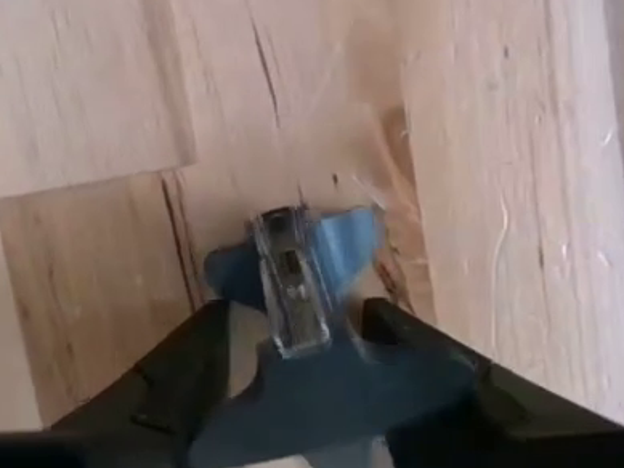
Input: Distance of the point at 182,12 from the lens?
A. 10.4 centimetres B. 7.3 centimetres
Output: A. 10.4 centimetres
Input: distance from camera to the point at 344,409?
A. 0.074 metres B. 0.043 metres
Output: A. 0.074 metres
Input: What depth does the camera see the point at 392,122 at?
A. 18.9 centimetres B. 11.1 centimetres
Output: B. 11.1 centimetres
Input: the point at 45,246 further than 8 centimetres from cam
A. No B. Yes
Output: B. Yes
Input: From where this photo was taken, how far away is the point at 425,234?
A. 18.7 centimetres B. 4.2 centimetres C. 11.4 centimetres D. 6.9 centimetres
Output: C. 11.4 centimetres
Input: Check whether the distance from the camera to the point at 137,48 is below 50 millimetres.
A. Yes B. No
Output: B. No
